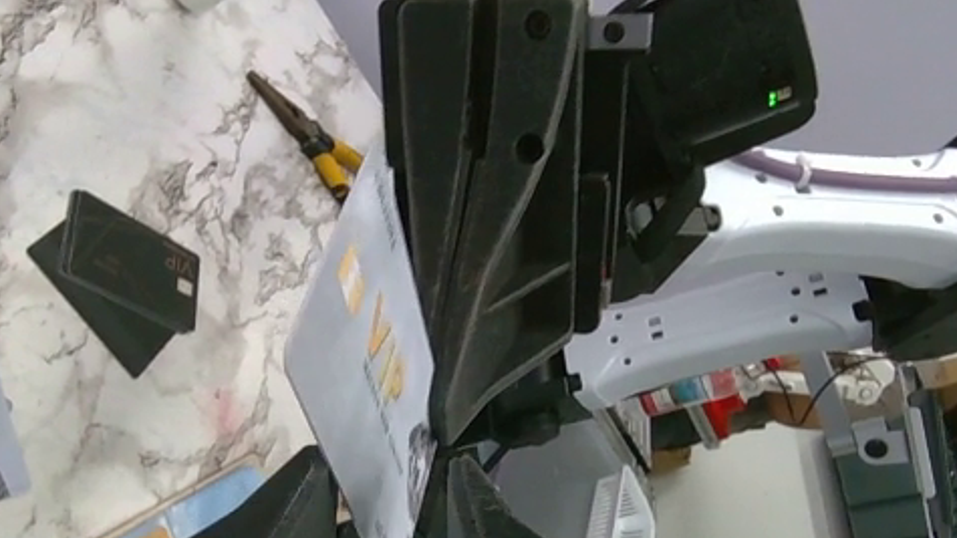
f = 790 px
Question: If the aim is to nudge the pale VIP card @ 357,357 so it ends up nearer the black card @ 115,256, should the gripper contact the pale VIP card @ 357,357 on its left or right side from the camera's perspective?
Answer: Right.

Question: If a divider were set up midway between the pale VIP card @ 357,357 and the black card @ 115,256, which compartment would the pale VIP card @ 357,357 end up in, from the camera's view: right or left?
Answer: Right.

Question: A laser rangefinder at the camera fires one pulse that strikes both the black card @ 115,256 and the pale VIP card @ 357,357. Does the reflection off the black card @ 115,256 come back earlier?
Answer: No.

